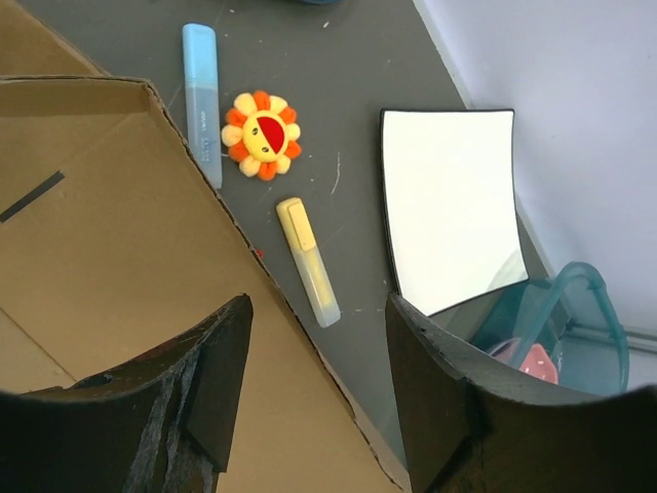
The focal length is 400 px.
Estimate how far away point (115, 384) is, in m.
0.072
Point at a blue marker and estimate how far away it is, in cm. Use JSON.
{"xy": [199, 40], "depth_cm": 28.8}
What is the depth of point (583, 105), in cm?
42.4
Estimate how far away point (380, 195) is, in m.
0.407
